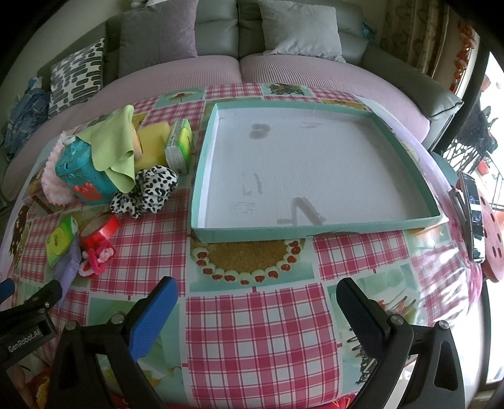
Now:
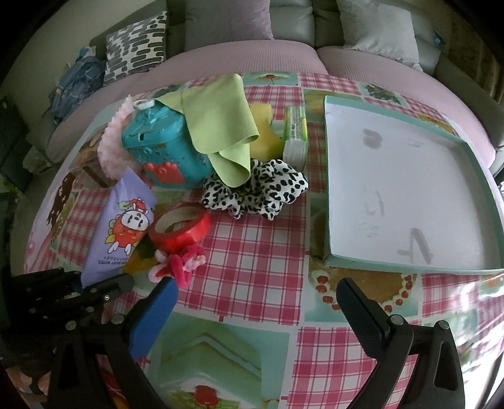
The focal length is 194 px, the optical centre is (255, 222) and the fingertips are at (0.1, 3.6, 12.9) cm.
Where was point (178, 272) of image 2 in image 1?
[93, 263]
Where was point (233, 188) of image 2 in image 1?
[129, 194]
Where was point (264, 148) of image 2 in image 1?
[154, 159]
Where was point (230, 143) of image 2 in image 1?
[115, 160]
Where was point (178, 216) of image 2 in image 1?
[96, 223]
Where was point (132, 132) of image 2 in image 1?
[61, 163]
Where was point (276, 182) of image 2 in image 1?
[150, 182]
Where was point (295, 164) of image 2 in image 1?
[178, 167]
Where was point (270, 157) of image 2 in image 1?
[155, 165]
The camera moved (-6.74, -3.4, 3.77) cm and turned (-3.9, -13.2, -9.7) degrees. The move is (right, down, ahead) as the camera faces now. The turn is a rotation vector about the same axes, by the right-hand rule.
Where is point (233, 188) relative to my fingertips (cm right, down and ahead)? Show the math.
Same point in image 1: (129, 194)
Lens distortion: too large to triangulate
Depth by eye ≈ 17.4 cm
Right of the camera = (x − centre x) × depth ÷ focal length = (233 − 255) × 17.4 ÷ 194 = -2.0 cm
Down from the camera = (y − centre y) × depth ÷ focal length = (188 − 222) × 17.4 ÷ 194 = -3.0 cm
Offset = (right, down, depth) − fingertips = (-2.0, -3.0, 17.4) − (0.1, 3.6, 12.9) = (-2.1, -6.6, 4.5) cm
If I closed now, would that point be between the fingertips? no
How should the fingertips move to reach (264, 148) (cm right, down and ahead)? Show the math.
Same point in image 1: (154, 159)
Lens distortion: too large to triangulate
Depth by eye ≈ 18.5 cm
Right of the camera ≈ 0.9 cm
Down from the camera ≈ -7.5 cm
Offset = (right, down, depth) − fingertips = (0.9, -7.5, 18.5) − (0.1, 3.6, 12.9) = (0.8, -11.1, 5.6) cm
If I closed now, would that point be between the fingertips? no
